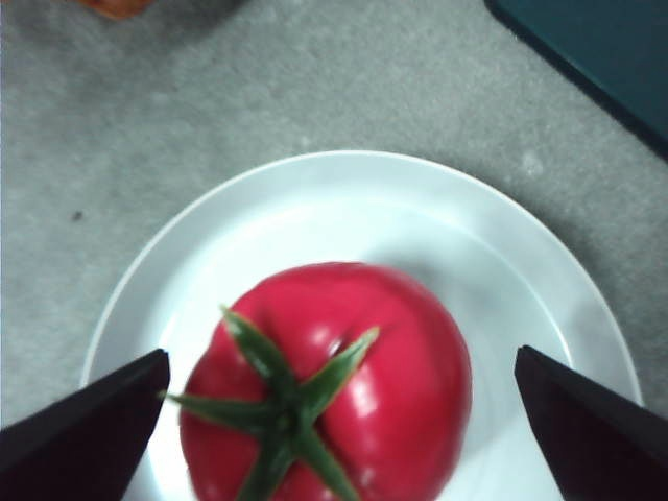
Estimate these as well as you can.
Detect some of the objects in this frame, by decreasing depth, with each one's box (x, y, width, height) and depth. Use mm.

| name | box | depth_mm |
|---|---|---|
| dark green board | [486, 0, 182, 158] | 177 |
| white plate | [82, 151, 559, 350] | 166 |
| red tomato | [181, 263, 290, 238] | 104 |

